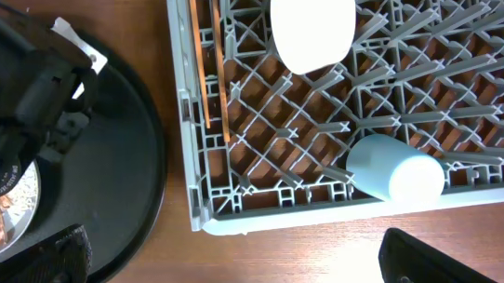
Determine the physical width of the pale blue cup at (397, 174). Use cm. 6.3 cm
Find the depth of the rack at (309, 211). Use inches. 14.8 in
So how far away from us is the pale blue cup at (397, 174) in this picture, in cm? 29.7 cm
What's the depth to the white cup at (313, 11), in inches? 11.7 in
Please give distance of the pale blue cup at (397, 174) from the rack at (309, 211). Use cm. 11.9 cm
